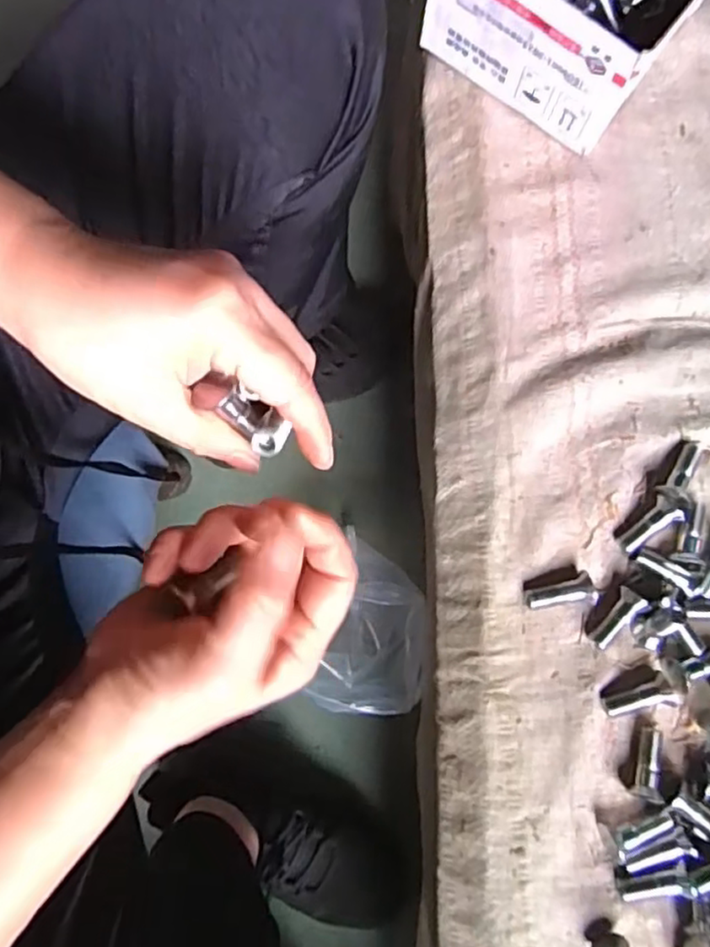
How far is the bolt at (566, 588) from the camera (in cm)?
36.6
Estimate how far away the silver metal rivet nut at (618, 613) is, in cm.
36.4
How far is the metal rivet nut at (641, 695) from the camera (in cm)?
35.3
